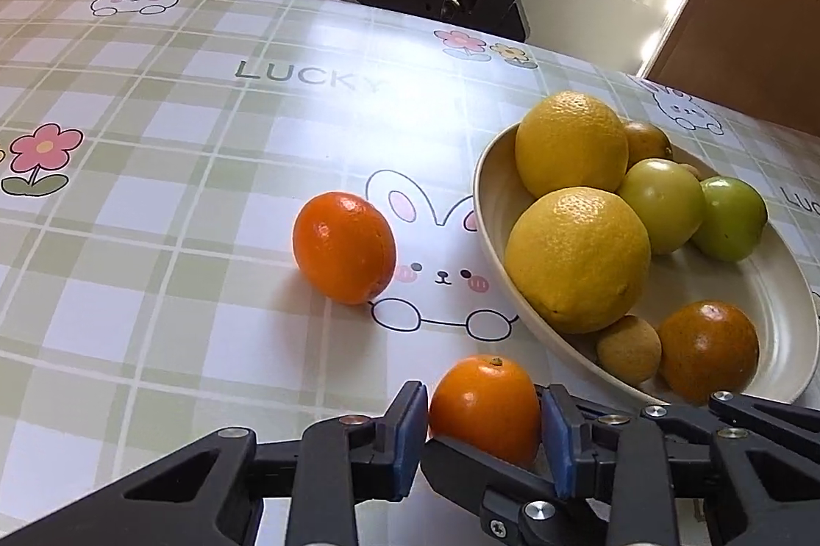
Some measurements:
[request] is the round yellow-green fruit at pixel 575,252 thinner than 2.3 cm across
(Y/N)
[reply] N
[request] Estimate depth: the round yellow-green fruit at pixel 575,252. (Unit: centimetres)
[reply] 18.7 cm
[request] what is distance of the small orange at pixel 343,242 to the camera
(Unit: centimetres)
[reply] 18.6 cm
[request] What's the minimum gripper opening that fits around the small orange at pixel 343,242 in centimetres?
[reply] 4.1 cm
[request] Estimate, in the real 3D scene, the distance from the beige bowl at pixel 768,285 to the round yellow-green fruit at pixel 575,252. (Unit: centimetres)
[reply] 16.2 cm
